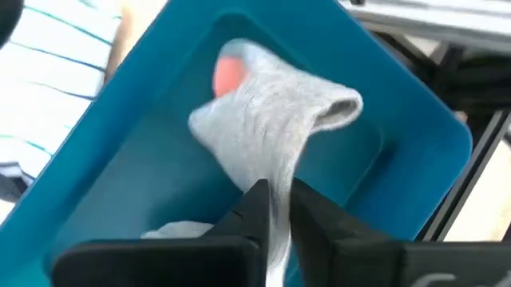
| TCP-closest the blue bin near (399, 119) or the grey sock near (271, 119) | the grey sock |
